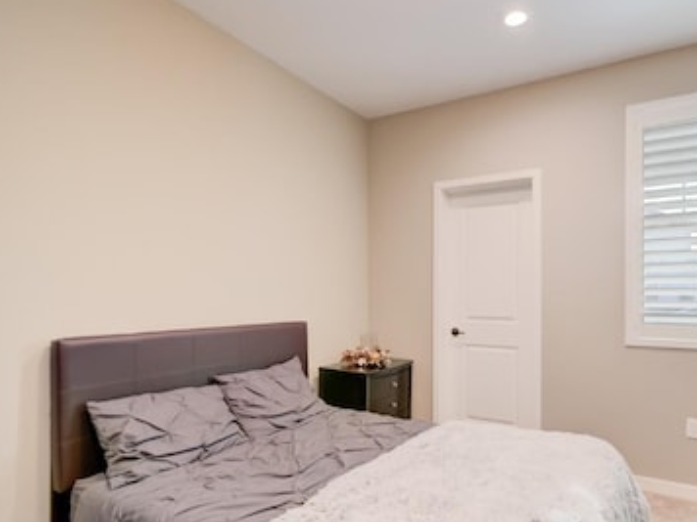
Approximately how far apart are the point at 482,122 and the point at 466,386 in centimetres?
206

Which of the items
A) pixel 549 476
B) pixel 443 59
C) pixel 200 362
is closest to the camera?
pixel 549 476

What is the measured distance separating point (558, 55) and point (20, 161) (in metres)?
2.92

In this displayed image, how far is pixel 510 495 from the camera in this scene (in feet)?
4.98

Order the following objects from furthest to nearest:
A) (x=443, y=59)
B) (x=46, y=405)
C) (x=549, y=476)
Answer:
(x=443, y=59) → (x=46, y=405) → (x=549, y=476)

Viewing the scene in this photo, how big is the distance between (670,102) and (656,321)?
1358 mm

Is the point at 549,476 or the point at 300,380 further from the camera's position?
the point at 300,380

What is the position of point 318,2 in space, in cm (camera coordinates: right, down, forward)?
(-13, -135, 271)

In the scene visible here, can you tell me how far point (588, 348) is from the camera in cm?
304

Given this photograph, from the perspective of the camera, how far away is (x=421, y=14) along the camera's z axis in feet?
8.94

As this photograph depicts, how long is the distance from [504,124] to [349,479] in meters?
2.81

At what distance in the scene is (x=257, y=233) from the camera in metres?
3.21

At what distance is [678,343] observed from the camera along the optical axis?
2.69m

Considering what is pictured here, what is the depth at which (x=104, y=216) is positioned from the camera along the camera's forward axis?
8.00ft

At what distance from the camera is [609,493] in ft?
5.20

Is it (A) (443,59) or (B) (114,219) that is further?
(A) (443,59)

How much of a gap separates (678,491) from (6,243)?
3710mm

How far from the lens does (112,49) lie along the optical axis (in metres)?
2.51

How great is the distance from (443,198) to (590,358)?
1.66m

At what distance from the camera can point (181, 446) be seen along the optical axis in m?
2.11

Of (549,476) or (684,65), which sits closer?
(549,476)

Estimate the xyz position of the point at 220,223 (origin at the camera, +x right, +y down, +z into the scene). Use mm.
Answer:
(-714, -202, 2958)

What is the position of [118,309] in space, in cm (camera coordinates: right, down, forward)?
(-106, 25, 244)
